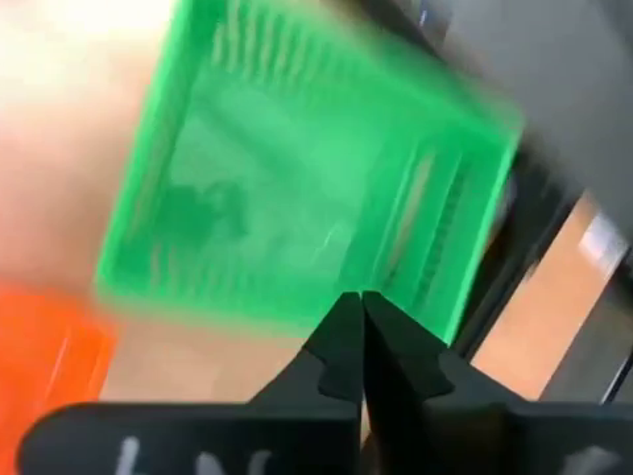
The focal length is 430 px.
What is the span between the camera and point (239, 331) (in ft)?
0.718

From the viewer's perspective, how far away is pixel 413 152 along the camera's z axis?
0.787 ft

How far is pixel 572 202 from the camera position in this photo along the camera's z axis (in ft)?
1.011

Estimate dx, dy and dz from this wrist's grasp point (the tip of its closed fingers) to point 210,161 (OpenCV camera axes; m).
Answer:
(-0.060, -0.053, 0.086)

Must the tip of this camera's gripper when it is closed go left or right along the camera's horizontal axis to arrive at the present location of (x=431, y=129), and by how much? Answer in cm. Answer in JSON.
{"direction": "right", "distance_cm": 5.3}

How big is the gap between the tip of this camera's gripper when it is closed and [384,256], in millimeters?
138

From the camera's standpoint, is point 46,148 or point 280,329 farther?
point 280,329

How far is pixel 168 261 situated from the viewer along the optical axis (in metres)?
0.198

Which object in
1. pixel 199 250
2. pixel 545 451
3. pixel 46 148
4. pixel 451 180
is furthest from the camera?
pixel 451 180

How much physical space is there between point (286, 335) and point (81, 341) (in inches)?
3.85

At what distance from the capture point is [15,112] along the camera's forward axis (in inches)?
6.60

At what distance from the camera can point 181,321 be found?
207 mm

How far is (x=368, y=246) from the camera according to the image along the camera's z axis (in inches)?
9.40

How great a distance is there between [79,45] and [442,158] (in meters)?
0.186

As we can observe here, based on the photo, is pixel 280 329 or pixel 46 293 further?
pixel 280 329

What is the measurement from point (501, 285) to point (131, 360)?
0.230 m

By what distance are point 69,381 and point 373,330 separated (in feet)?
0.563

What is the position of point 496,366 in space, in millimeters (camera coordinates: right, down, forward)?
(125, 89, 293)

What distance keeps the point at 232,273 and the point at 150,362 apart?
0.188 feet

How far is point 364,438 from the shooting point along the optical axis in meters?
0.241

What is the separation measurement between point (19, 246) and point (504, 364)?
0.295 m

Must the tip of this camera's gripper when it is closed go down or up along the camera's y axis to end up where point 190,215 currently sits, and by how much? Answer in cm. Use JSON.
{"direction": "up", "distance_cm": 2.9}

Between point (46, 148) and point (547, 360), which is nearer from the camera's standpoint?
point (46, 148)

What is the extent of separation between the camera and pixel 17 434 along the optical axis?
0.187 metres

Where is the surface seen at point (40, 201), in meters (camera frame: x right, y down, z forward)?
(-0.115, -0.015, 0.176)

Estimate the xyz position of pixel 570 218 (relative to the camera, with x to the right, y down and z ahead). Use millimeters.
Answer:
(185, -14, 307)

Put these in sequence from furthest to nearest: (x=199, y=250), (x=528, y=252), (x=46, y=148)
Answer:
(x=528, y=252) → (x=199, y=250) → (x=46, y=148)
